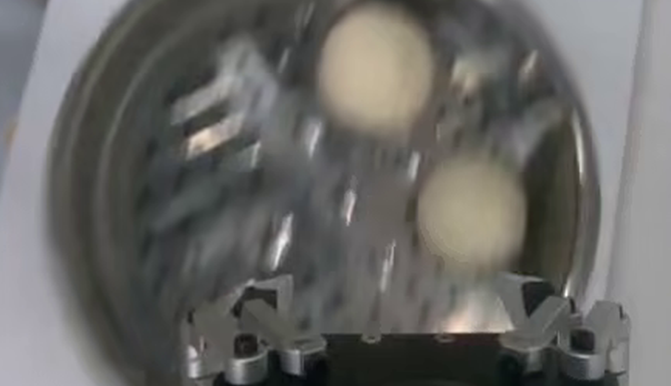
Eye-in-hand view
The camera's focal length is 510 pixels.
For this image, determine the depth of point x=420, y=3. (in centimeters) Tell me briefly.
The depth of point x=420, y=3 is 32.4 cm.
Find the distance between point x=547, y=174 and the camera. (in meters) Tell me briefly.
Point x=547, y=174 appears at a camera distance of 0.315 m.
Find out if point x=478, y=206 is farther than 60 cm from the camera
no
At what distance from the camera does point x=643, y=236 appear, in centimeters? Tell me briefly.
The z-distance from the camera to point x=643, y=236 is 53.3 cm.
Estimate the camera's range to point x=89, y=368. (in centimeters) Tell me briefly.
Looking through the camera, point x=89, y=368 is about 45.1 cm away.
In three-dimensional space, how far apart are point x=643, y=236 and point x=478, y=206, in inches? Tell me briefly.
The actual distance between point x=643, y=236 and point x=478, y=206 is close to 12.6 in.
